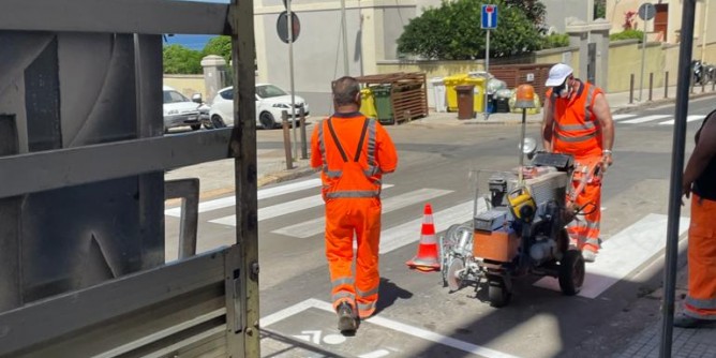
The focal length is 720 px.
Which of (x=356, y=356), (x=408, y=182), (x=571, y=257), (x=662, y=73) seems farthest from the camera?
(x=662, y=73)

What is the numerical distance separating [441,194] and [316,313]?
4807 millimetres

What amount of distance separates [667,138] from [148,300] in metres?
14.6

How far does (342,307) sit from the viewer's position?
5.18 meters

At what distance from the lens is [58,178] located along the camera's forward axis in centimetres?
182

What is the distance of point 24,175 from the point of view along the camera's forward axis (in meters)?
1.75

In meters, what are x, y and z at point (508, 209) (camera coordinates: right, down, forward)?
(1.14, 0.23, 5.43)

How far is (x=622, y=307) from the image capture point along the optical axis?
559 centimetres

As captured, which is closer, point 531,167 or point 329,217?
point 329,217

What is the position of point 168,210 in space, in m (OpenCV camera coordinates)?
(-0.76, 0.13, 2.88)

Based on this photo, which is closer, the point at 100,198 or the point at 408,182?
the point at 100,198

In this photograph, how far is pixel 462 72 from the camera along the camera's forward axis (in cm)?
2422

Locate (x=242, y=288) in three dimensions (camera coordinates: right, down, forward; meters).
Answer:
(-0.39, 0.38, 2.46)

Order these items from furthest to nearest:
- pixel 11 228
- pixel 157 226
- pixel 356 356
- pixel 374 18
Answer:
pixel 374 18 > pixel 356 356 > pixel 157 226 > pixel 11 228

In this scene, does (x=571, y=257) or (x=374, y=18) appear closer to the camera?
(x=571, y=257)

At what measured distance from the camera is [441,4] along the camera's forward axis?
2684 cm

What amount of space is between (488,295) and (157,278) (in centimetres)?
406

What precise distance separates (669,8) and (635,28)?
2.39 m

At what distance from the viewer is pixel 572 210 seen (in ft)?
20.0

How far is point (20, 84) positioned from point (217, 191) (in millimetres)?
9600

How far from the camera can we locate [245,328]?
97.4 inches

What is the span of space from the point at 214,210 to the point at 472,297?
4.88 m

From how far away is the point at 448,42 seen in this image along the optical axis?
968 inches
